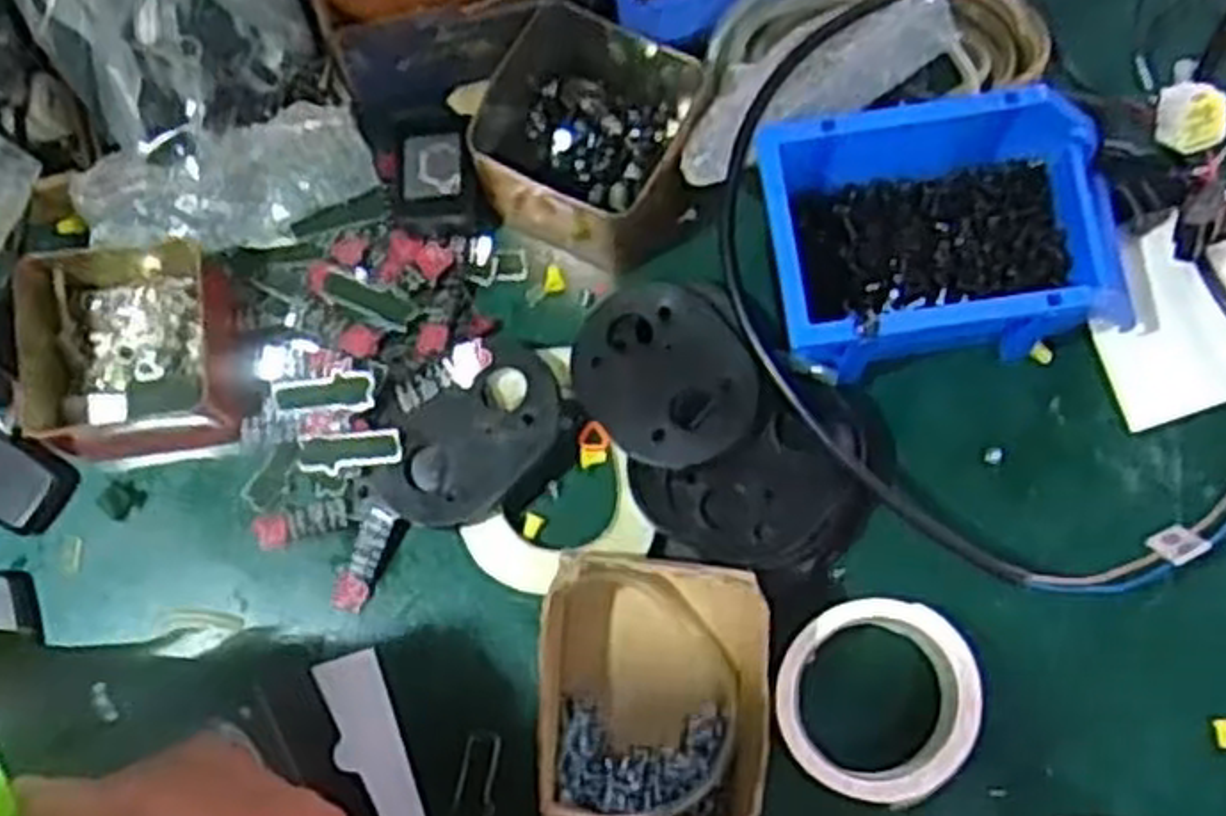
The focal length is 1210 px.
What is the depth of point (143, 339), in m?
0.615
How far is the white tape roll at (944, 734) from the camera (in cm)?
59.5
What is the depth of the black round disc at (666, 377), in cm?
61.4
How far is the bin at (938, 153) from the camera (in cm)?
60.2
